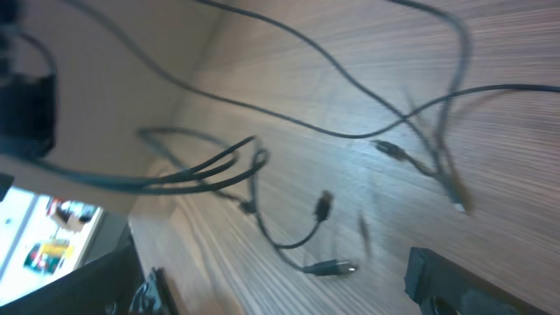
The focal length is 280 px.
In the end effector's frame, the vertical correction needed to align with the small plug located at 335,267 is 0.149 m down.
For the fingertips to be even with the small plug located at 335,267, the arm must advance 0.142 m.
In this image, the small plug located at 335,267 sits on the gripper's right.
